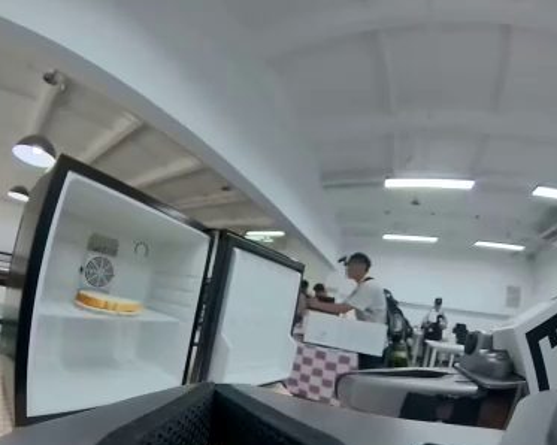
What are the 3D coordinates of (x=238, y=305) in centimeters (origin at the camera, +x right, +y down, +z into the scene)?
(-10.2, 22.2, 57.5)

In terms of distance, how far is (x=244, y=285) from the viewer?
1.975 feet

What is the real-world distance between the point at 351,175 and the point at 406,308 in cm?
339.4

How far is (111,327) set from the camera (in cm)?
45.6

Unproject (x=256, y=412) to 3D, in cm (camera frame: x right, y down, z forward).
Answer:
(-0.4, 7.2, 6.8)

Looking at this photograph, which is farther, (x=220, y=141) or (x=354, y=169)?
(x=354, y=169)

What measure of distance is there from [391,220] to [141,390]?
582.4 cm

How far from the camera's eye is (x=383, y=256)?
5.790m

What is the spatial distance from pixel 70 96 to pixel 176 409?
3.910 m

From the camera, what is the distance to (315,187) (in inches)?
163.01

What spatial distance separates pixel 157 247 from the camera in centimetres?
62.6

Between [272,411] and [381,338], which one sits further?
[381,338]

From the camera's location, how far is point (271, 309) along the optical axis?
0.690m

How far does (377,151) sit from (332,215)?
1872 mm

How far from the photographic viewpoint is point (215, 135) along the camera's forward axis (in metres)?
1.769

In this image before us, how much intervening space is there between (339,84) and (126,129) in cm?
308.9

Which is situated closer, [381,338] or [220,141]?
[381,338]

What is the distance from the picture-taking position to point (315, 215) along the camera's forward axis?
410.7 centimetres

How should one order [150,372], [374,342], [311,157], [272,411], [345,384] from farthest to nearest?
[311,157], [374,342], [150,372], [345,384], [272,411]

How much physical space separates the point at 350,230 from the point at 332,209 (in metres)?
1.153

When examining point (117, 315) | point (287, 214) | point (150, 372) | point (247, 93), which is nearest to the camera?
point (117, 315)

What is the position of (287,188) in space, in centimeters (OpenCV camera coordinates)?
(12.0, -43.1, 302.5)

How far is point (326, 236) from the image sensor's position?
4.779 metres
